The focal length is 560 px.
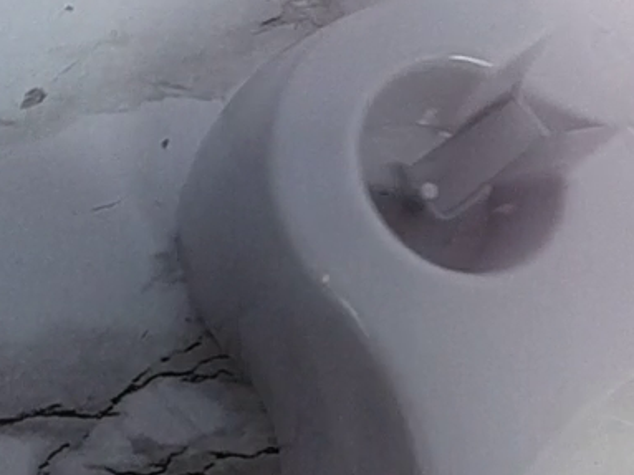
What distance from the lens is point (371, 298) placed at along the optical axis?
0.230 feet

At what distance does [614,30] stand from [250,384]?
149 millimetres

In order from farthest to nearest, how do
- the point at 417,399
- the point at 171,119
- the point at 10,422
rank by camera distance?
the point at 171,119 > the point at 10,422 > the point at 417,399

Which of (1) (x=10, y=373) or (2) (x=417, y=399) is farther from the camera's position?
(1) (x=10, y=373)

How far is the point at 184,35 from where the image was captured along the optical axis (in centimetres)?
13.2

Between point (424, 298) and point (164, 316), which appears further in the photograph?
point (164, 316)

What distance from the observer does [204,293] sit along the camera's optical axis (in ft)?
0.37

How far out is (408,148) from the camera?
12.4 centimetres

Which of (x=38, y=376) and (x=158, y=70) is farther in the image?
(x=158, y=70)

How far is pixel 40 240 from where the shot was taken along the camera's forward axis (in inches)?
4.37

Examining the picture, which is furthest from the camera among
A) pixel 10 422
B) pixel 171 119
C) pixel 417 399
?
pixel 171 119

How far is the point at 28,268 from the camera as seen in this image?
0.357ft

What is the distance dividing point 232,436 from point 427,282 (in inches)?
2.58

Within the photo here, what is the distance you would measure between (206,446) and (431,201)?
0.237 ft

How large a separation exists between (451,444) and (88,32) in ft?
0.40

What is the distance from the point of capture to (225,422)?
115 millimetres

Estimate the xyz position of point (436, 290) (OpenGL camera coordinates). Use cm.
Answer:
(1.5, -0.7, -7.1)

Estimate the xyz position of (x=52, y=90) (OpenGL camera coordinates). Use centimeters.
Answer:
(-6.2, 3.5, -11.9)

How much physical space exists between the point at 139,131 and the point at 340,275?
0.242ft

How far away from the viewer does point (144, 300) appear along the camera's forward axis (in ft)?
0.38

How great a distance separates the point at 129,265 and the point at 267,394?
0.04m

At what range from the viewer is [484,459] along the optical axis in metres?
0.07

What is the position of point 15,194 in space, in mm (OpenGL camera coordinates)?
(-66, 11, -111)
